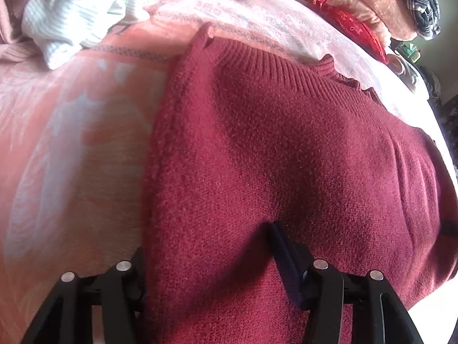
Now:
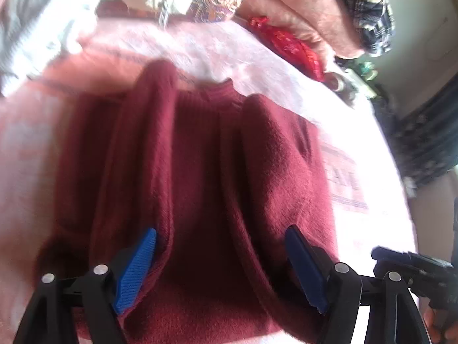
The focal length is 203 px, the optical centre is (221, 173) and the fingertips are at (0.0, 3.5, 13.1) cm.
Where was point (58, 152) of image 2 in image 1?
[148, 127]
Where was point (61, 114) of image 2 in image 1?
[143, 81]
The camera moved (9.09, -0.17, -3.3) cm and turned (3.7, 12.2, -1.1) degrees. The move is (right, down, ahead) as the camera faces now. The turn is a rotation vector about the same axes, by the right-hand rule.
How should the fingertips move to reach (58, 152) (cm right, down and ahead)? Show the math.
Match in image 1: (148, 127)
Lens distortion: too large to triangulate
Depth by eye ≈ 16.1 cm
Right of the camera ≈ -17.0 cm
Down from the camera ≈ -2.2 cm
Offset = (right, down, depth) - fingertips = (-17.0, -2.2, 16.1) - (0.0, 3.5, 13.1) = (-17.0, -5.7, 3.0) cm
Between the fingers? no
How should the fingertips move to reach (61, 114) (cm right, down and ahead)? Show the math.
Match in image 1: (143, 81)
Lens distortion: too large to triangulate
Depth by eye ≈ 17.6 cm
Right of the camera ≈ -18.8 cm
Down from the camera ≈ -6.9 cm
Offset = (right, down, depth) - fingertips = (-18.8, -6.9, 17.6) - (0.0, 3.5, 13.1) = (-18.8, -10.4, 4.5) cm
Between the fingers? no
